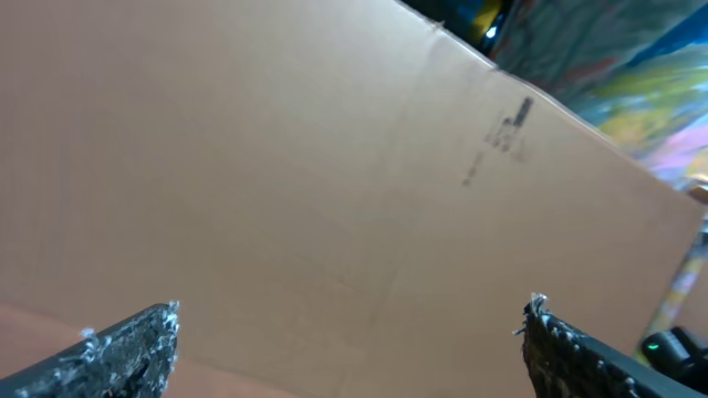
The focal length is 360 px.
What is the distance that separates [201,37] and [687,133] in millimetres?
1621

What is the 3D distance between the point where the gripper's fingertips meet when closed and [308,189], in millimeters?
566

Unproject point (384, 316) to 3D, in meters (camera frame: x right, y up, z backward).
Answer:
(0.061, -0.234, -0.721)

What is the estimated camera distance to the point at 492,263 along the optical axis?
0.776 metres

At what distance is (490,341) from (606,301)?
0.335 m

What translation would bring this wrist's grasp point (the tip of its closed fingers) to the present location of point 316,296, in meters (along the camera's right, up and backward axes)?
(-0.069, -0.149, -0.584)

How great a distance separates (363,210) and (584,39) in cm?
209.1

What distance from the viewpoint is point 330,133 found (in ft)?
2.139

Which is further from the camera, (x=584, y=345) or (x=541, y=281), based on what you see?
(x=541, y=281)

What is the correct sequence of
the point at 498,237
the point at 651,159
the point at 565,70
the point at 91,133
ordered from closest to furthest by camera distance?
the point at 91,133
the point at 498,237
the point at 651,159
the point at 565,70

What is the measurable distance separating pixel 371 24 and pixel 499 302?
2.079ft

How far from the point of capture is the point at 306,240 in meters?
0.663

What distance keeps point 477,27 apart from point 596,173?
251.2cm

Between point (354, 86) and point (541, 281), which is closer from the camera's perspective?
point (354, 86)

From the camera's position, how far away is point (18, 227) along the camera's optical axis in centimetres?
54.1

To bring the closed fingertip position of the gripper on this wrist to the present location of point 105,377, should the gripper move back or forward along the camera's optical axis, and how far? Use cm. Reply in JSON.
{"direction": "back", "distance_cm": 2.6}

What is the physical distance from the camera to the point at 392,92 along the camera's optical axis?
0.674 m

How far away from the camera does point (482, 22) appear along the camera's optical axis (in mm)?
2908

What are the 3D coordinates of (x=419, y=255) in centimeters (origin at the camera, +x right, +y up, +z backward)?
(13.3, -11.2, -72.8)

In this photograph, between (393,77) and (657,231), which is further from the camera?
(657,231)

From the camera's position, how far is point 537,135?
0.770m

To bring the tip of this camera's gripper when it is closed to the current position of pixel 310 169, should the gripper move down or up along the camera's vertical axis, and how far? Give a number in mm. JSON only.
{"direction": "up", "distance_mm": 89}

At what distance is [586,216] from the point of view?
2.723 feet

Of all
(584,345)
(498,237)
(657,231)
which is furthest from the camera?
(657,231)

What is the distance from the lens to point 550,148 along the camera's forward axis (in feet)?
2.565

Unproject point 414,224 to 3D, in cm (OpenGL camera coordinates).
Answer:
(12.0, -4.9, -71.6)

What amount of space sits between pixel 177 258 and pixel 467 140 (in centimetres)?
58.4
